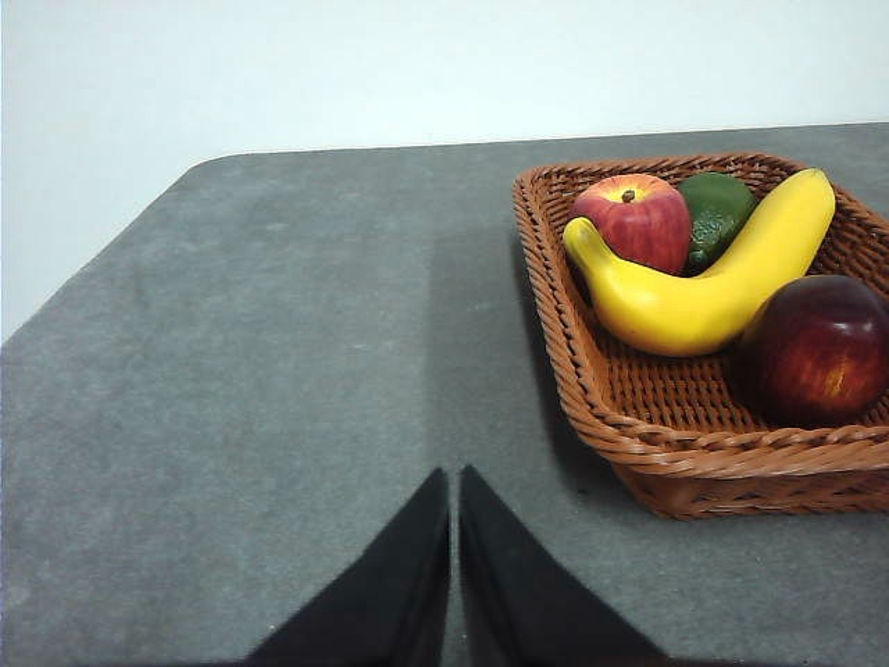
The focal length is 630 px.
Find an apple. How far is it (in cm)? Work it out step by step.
Location: (636, 211)
Edge pixels: (578, 197), (689, 234)
Apparent size = √((689 - 578)² + (234 - 197)²) = 117 px
True size ≈ 6.3 cm
Distance = focal length × true size / apparent size = 630 × 6.3 / 117 = 33.9 cm
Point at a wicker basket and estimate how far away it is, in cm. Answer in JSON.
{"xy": [689, 450], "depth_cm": 20.5}
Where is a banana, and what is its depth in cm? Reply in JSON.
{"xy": [671, 316], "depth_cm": 29.8}
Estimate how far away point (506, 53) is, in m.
0.653
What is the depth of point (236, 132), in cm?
68.3
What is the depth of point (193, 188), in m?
0.626
